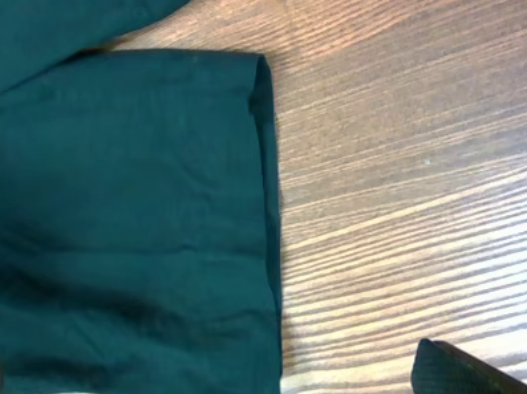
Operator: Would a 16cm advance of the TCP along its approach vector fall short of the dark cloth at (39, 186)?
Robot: yes
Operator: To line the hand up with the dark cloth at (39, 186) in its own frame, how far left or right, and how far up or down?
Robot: left 15.3cm, down 7.1cm
